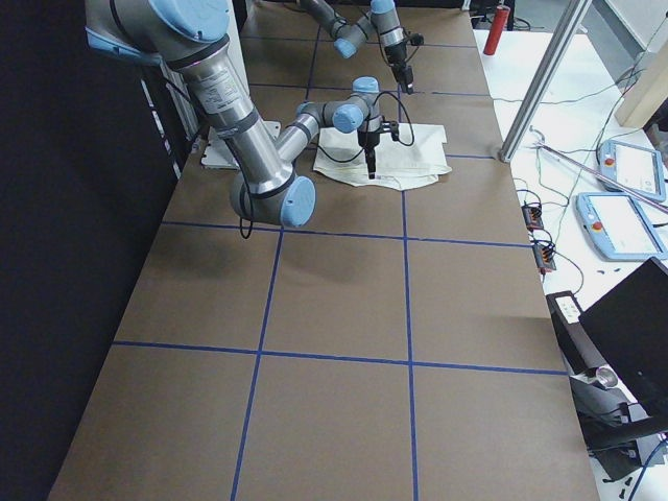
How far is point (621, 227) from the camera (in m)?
1.351
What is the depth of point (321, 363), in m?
1.003
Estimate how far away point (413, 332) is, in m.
1.053
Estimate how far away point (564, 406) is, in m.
0.944
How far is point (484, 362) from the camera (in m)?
1.006
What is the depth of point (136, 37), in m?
0.616
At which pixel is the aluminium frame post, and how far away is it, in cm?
(573, 18), 101.9 cm
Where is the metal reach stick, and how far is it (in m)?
(593, 170), 1.531 m
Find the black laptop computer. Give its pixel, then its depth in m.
(627, 327), 0.876 m
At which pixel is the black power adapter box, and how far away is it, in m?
(580, 353), 1.067 m
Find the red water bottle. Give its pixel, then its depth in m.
(497, 28), 1.954 m
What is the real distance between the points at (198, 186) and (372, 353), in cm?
83.0
